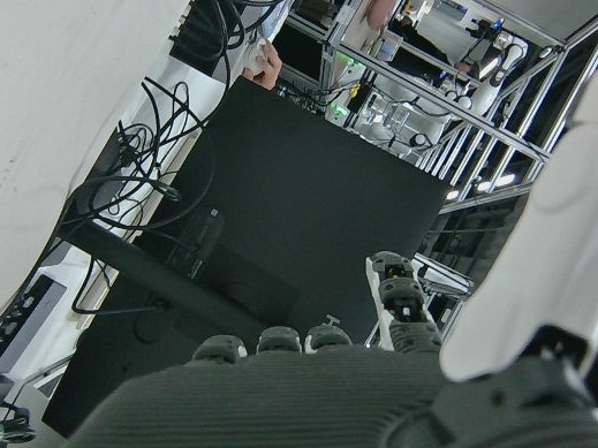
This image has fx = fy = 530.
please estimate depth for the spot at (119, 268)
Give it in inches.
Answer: ~23.1 inches
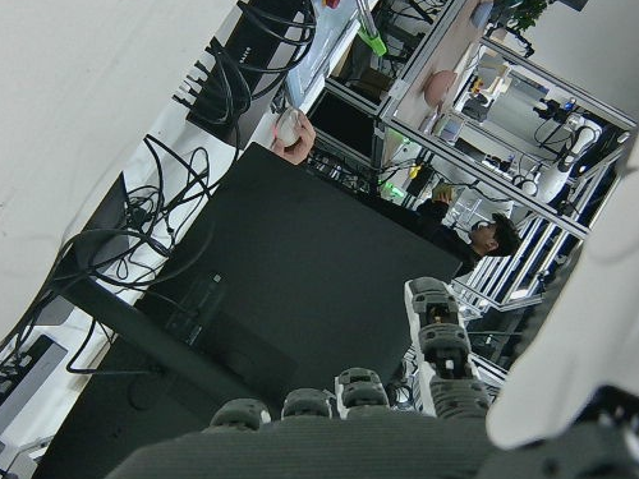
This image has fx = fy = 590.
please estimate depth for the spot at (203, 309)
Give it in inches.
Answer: ~28.8 inches
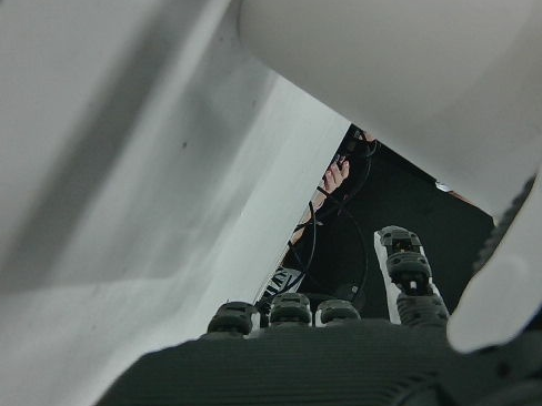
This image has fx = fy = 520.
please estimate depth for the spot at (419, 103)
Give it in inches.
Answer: ~4.8 inches
